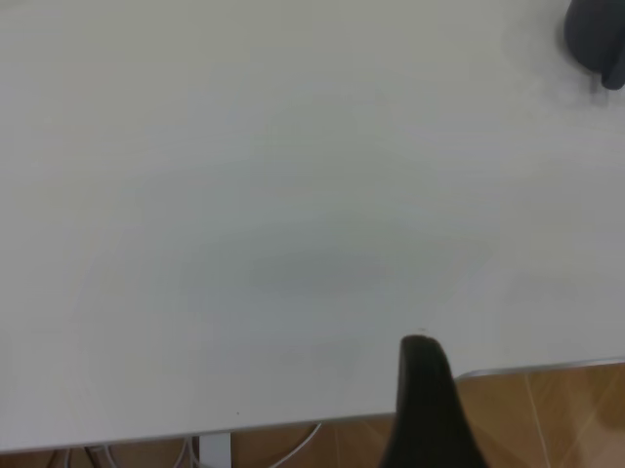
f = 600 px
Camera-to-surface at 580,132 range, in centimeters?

56.0 cm

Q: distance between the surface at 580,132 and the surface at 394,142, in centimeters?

17.3 cm

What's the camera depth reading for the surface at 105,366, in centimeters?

47.5 cm

